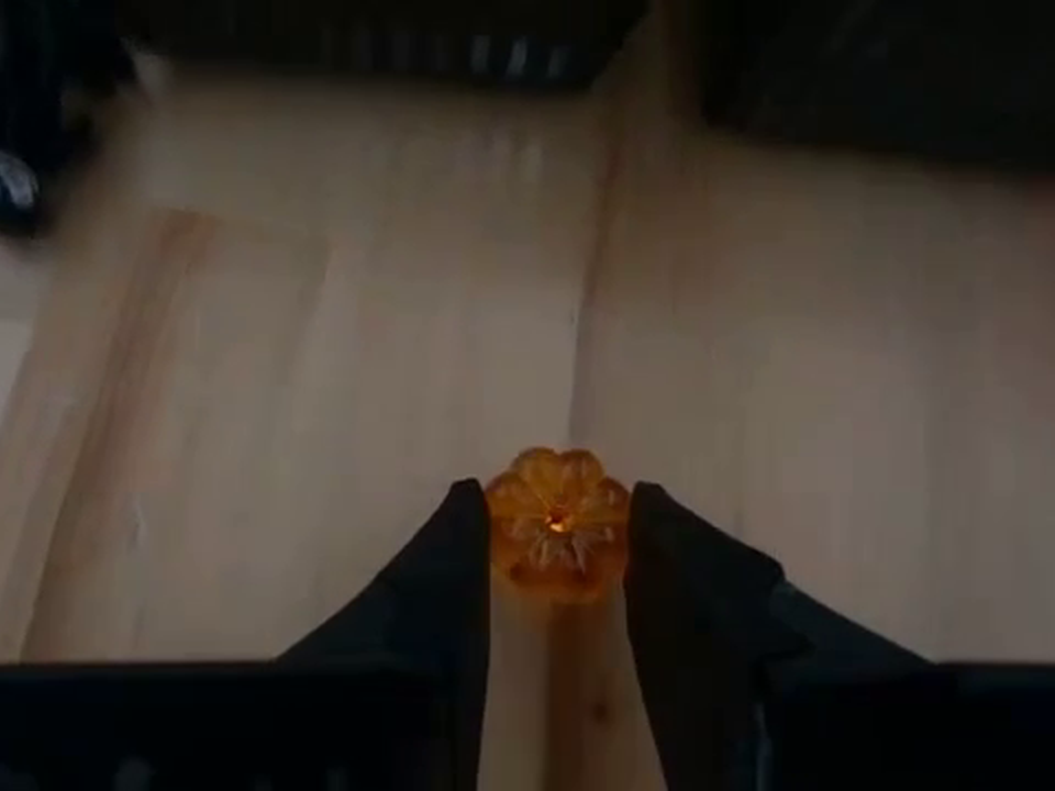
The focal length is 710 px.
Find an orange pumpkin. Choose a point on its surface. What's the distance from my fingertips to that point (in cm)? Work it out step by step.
Where the fingertips would meet: at (572, 526), depth ~ 11.0 cm
Orange pumpkin: at (557, 504), depth ~ 10.7 cm
Forward = object depth - fingertip depth = 10.7 - 11.0 = -0.3 cm
Right of the fingertips ~ -0.2 cm
Down from the fingertips ~ -0.4 cm
Straight-line distance = sqrt(forward**2 + right**2 + down**2) = sqrt((-0.3)**2 + (-0.2)**2 + (-0.4)**2) = 0.5 cm
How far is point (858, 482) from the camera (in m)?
0.127
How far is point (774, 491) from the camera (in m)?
0.125
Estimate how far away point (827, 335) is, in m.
0.135
